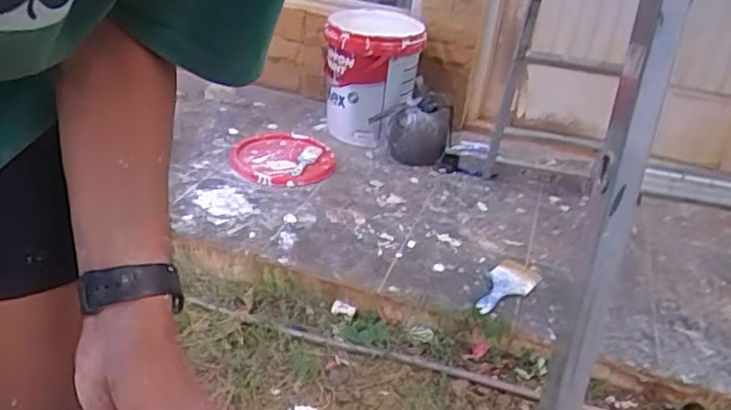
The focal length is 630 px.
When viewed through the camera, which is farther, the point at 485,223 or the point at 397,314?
the point at 485,223

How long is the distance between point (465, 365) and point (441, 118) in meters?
0.765

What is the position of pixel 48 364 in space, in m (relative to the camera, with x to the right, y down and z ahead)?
(-0.249, 0.125, 0.498)

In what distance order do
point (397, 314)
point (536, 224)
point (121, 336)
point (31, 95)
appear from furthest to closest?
point (536, 224) > point (397, 314) > point (31, 95) > point (121, 336)

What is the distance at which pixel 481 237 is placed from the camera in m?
1.585

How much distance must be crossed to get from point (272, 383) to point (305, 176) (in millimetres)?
665

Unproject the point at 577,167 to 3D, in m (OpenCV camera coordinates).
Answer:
(0.607, -0.106, 1.814)

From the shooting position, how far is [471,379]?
127.3cm

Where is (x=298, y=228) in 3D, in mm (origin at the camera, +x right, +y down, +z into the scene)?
(-165, 58, 1558)

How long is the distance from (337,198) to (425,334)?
529 millimetres

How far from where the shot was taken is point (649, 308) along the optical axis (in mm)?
1370

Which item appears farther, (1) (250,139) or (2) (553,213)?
(1) (250,139)

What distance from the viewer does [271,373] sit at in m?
1.256

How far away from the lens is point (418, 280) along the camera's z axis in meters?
1.438

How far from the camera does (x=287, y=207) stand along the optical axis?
1.637 metres

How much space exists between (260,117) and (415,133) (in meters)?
0.580

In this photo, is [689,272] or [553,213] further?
[553,213]

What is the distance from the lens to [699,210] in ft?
5.202

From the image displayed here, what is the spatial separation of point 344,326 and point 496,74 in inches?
38.23

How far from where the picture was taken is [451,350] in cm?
130.9

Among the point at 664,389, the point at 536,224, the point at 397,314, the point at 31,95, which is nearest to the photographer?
the point at 31,95

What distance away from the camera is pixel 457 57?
6.567 ft

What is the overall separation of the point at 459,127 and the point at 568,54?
15.86 inches
